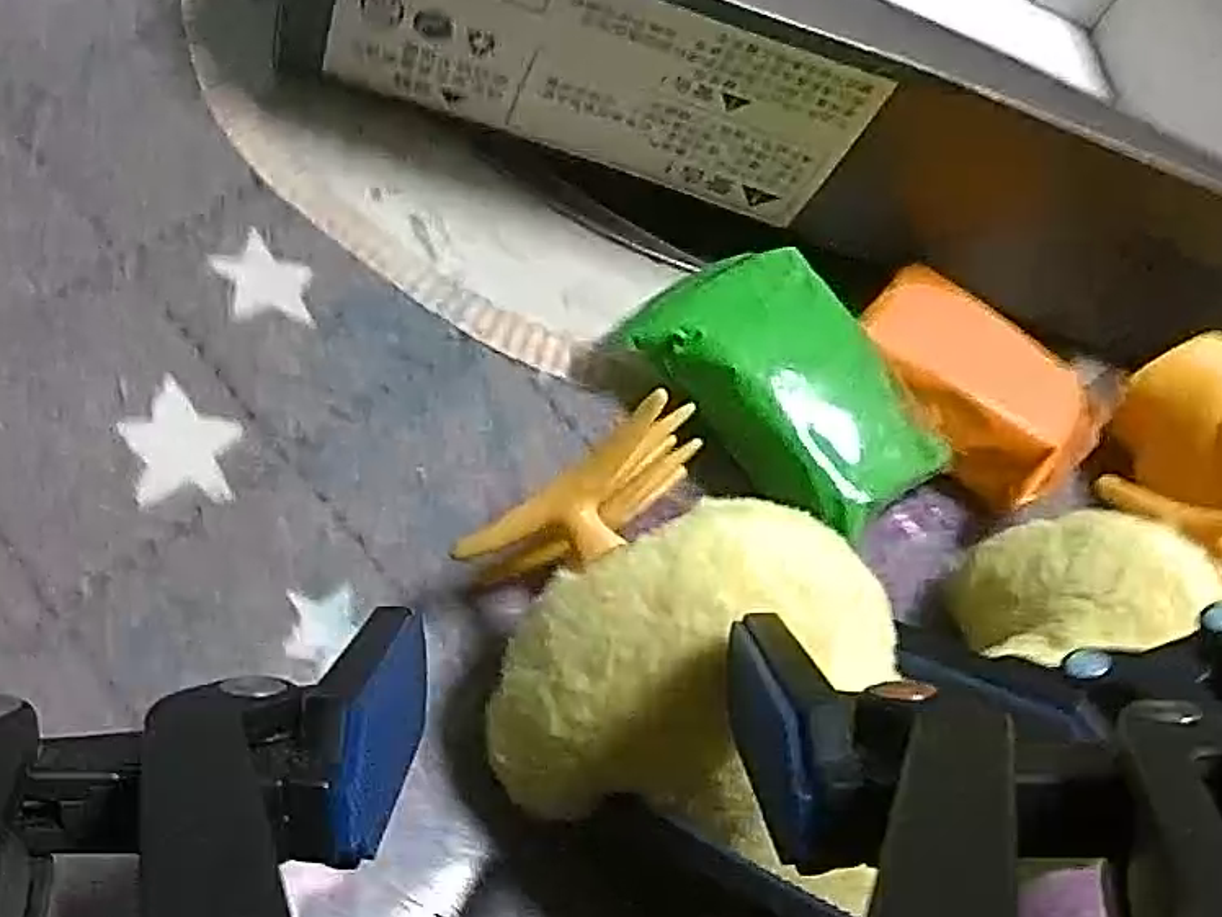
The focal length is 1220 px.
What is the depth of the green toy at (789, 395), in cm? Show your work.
True size ≈ 6.1 cm
Endpoints: (689, 278), (883, 505)
Size in the image = √((883 - 689)² + (505 - 278)²) = 299 px
Depth = focal length · true size / size in the image = 1220 · 6.1 / 299 = 24.9 cm
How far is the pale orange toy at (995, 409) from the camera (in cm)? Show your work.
True size ≈ 5.9 cm
Endpoints: (869, 309), (1071, 470)
Size in the image = √((1071 - 869)² + (470 - 309)²) = 258 px
Depth = focal length · true size / size in the image = 1220 · 5.9 / 258 = 27.9 cm
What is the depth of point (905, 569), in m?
0.25
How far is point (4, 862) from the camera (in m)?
0.07
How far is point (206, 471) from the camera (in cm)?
21.2
